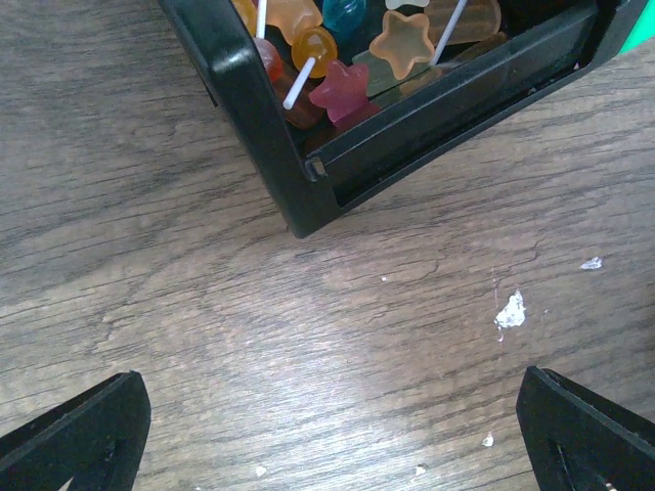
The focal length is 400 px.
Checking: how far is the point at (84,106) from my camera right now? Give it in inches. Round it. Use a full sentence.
The range from the camera to the point at (84,106) is 5 inches.
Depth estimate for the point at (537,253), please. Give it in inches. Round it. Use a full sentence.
The camera depth at the point at (537,253) is 7 inches.
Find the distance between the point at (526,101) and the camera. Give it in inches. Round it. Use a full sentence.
The point at (526,101) is at a depth of 5 inches.
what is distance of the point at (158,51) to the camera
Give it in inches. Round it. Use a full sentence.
From the lens, the point at (158,51) is about 5 inches away.
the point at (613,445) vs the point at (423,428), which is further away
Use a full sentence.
Out of the point at (613,445) and the point at (423,428), the one further from the camera is the point at (423,428).
